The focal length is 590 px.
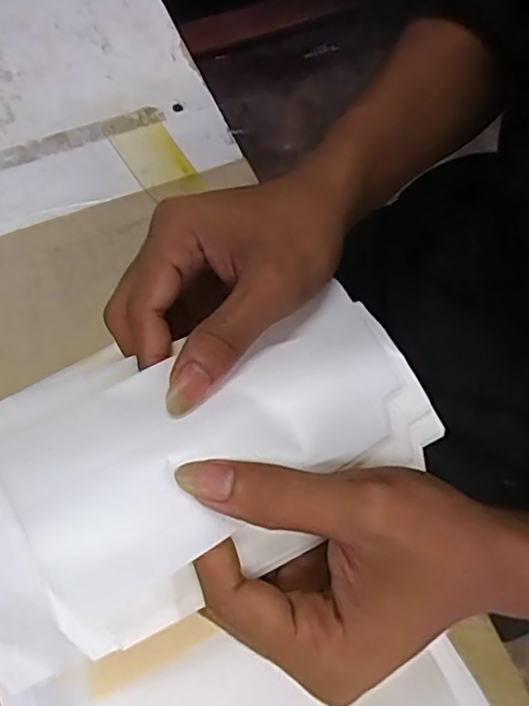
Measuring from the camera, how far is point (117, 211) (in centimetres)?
39.5

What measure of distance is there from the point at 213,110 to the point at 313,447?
299mm

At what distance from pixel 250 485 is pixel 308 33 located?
1.493 meters

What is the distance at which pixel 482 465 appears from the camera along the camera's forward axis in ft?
1.509

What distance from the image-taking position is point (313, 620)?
0.215m

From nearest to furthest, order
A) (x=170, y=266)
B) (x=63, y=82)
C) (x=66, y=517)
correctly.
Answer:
1. (x=66, y=517)
2. (x=170, y=266)
3. (x=63, y=82)

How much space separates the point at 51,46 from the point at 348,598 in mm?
458

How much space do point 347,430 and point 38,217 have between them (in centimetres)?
26.3

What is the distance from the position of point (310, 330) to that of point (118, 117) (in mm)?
263

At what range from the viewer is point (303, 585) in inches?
9.78

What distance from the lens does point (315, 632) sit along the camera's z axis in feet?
0.698

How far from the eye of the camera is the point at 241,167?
42.1 cm

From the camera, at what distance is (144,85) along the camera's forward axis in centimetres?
44.0

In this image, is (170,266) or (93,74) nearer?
(170,266)

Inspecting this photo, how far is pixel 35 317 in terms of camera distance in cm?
36.5

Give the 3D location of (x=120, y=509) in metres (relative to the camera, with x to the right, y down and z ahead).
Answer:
(-0.051, 0.053, 0.208)

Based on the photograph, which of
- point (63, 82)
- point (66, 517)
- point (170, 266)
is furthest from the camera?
point (63, 82)

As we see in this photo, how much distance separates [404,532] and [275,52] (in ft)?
4.729

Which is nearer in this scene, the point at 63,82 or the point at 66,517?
the point at 66,517

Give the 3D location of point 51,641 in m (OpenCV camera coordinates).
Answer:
(-0.076, 0.099, 0.213)

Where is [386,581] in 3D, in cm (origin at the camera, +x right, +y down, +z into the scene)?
(3.8, 7.3, 21.3)

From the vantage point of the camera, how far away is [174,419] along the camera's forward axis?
0.770 feet
